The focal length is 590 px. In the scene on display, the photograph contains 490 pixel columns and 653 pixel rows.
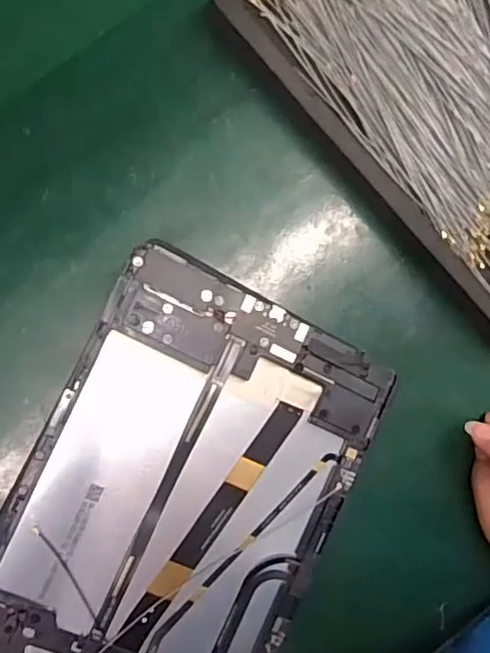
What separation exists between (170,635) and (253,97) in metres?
0.285

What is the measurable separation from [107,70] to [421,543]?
1.049ft

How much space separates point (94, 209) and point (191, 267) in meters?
0.072

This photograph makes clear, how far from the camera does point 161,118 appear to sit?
12.91 inches

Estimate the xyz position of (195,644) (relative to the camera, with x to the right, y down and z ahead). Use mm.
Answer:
(-25, 158, 280)

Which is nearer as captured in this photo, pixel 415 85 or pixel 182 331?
pixel 182 331

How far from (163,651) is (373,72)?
316mm

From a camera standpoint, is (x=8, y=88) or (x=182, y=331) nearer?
(x=182, y=331)

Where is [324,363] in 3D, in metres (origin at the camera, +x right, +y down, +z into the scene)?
(0.041, 0.019, 0.305)

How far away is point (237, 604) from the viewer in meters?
0.287

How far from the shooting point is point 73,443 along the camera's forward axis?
0.273 m

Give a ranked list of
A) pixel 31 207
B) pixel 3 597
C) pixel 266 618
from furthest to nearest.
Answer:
pixel 31 207 > pixel 266 618 > pixel 3 597

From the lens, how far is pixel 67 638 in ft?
0.871

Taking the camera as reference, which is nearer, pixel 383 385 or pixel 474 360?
pixel 383 385

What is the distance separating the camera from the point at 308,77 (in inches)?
12.67

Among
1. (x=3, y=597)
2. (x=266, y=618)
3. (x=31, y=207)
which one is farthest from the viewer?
(x=31, y=207)

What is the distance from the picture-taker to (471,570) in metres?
0.341

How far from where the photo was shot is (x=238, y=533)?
0.289 metres

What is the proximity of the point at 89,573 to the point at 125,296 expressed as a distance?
133mm

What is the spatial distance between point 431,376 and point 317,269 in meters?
0.091

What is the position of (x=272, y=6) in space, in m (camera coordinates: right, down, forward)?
(0.014, -0.163, 0.318)

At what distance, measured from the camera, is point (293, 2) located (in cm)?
32.0

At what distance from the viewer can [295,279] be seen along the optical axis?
1.101ft
